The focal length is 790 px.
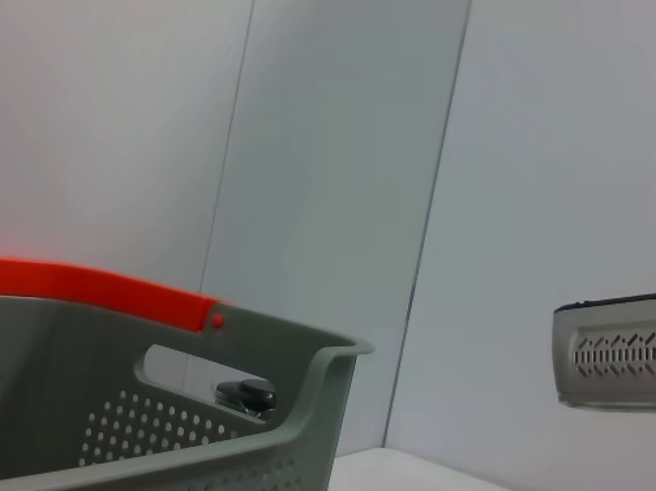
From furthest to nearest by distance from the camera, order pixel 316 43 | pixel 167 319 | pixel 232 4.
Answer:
pixel 316 43
pixel 232 4
pixel 167 319

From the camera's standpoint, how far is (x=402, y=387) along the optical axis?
3.273 feet

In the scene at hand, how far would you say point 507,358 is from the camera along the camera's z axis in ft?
3.069

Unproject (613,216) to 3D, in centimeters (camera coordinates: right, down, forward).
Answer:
(31.4, -3.2, 88.9)

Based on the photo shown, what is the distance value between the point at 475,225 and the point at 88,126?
0.542 meters

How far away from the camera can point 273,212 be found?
2.410ft

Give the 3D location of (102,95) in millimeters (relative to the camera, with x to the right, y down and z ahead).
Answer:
(-158, -105, 555)

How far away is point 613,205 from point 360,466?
15.92 inches

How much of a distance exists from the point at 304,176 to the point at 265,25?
15.1cm

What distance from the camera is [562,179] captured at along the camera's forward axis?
91.8 cm

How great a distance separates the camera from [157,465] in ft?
0.887

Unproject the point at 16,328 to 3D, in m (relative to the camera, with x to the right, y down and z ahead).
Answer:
(-0.200, 0.054, 0.509)

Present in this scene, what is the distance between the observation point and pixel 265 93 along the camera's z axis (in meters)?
0.694

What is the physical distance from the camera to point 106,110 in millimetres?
559

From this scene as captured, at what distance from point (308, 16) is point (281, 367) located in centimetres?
38.8

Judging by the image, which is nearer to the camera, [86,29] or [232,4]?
[86,29]

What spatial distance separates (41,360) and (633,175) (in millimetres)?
652

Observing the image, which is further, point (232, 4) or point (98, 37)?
point (232, 4)

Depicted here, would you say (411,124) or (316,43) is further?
(411,124)

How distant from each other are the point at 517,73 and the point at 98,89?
0.562 meters

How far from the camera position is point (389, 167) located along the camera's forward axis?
35.12 inches

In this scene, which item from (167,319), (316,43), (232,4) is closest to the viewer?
(167,319)

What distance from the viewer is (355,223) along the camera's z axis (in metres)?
0.854
